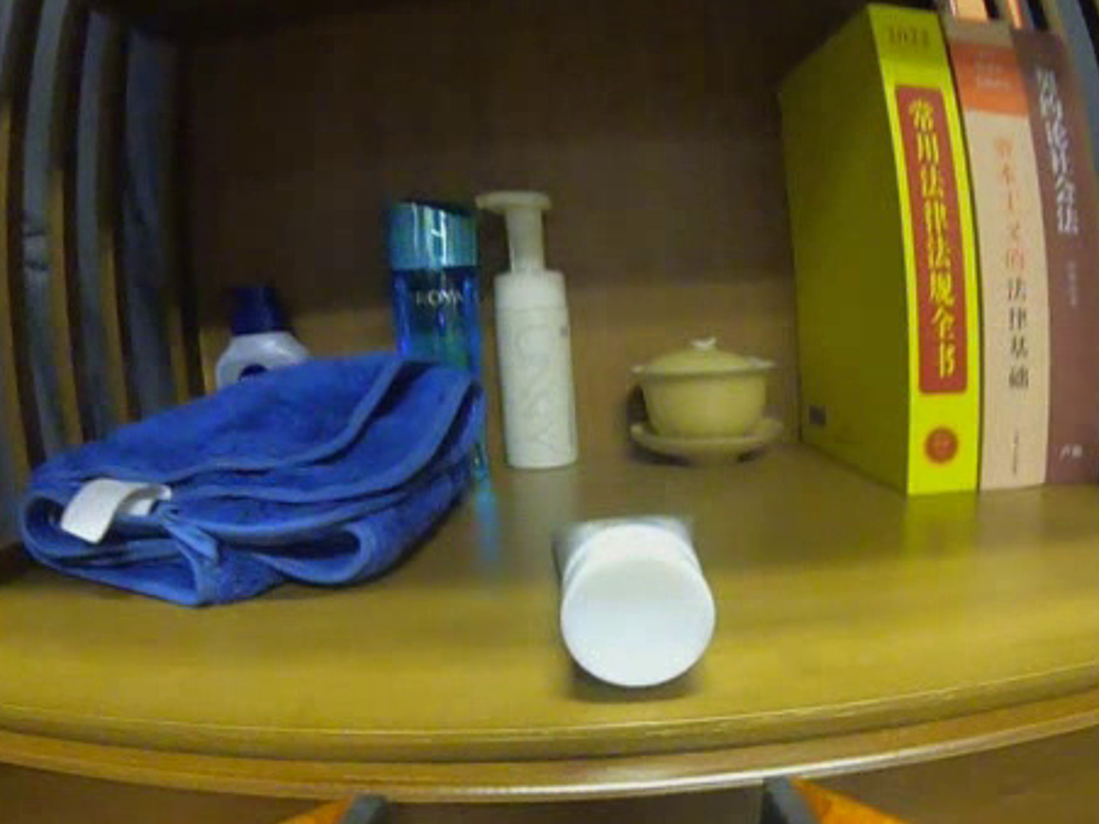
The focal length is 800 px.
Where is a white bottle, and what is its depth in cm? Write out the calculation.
Pixel: (632, 600)
Endpoints: (559, 604), (715, 604)
Size in the image = 715 - 559 = 156 px
Actual size: about 3.6 cm
Distance = focal length * actual size / size in the image = 800 * 3.6 / 156 = 18.5 cm
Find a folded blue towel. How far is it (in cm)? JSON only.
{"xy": [259, 479], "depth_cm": 27.0}
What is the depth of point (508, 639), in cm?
22.6
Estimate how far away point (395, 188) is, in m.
0.462
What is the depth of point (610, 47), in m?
0.437
